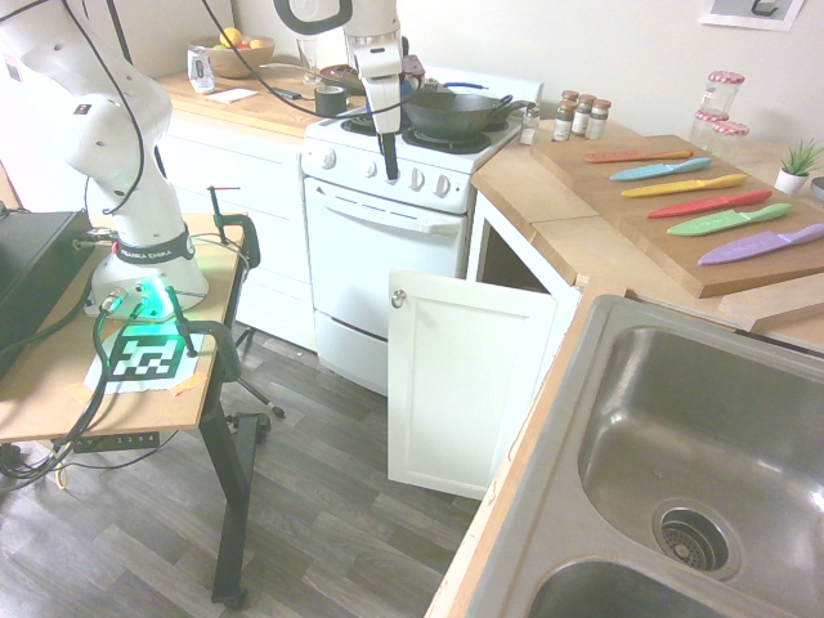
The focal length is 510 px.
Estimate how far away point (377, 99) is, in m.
0.75
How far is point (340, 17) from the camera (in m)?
0.71
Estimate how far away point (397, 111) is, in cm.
76.4
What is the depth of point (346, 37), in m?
0.77
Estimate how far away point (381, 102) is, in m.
0.75
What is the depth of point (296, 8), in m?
0.70
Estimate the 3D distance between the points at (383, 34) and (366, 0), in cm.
5.1
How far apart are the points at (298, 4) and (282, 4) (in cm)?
2.3
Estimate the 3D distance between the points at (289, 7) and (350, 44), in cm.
10.2
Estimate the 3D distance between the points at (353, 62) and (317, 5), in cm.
9.4
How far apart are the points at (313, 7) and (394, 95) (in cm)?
15.9
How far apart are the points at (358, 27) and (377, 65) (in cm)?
6.7
